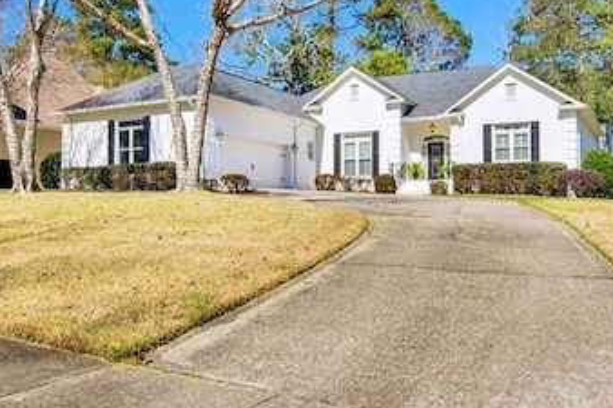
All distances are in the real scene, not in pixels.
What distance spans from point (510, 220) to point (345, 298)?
20.4 ft

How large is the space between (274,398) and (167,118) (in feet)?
61.7

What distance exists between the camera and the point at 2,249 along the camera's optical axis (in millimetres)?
8499

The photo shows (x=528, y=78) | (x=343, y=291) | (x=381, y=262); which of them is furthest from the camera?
(x=528, y=78)

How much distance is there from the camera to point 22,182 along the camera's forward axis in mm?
17541

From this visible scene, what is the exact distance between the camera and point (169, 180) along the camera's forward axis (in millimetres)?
20192

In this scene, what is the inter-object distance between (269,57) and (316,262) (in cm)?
3203

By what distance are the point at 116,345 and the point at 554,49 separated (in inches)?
1405

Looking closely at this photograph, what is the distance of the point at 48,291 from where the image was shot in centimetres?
619

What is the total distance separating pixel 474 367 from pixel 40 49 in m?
17.6

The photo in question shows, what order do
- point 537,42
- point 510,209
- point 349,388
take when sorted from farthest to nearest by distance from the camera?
point 537,42 → point 510,209 → point 349,388

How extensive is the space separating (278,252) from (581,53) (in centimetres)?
3098

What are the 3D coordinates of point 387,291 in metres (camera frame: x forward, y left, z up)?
(5.94, -0.87, -0.93)

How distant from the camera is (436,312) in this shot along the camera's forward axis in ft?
17.0

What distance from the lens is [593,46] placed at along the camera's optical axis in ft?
101

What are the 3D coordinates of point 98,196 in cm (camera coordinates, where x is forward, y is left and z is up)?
(1456, 521, 18)

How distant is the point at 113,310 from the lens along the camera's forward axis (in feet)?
17.8

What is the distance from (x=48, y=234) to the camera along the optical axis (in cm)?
948

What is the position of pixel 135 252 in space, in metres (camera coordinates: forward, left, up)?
(7.80, 2.31, -0.67)

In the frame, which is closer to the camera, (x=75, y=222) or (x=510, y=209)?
(x=75, y=222)

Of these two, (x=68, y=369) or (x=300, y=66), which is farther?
(x=300, y=66)

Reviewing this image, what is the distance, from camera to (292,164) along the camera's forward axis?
24507 mm

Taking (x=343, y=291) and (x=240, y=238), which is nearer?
(x=343, y=291)
